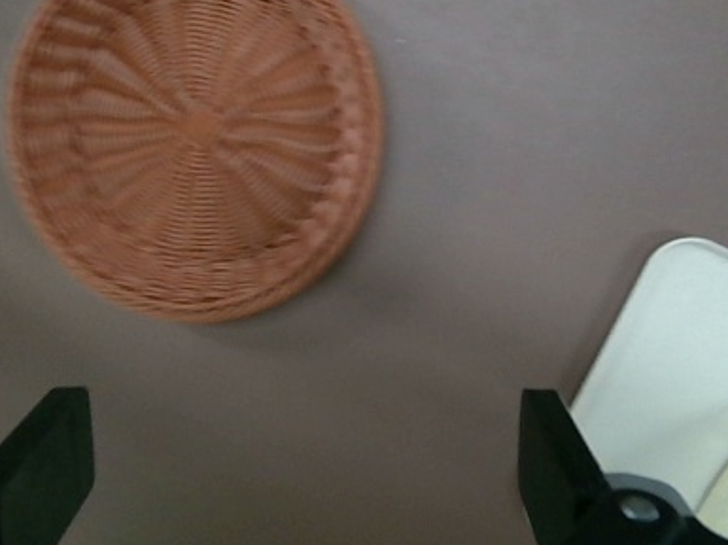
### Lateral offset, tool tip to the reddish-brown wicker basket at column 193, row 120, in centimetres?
12.3 centimetres left

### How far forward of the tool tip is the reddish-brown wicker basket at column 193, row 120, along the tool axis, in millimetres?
roughly 432 millimetres

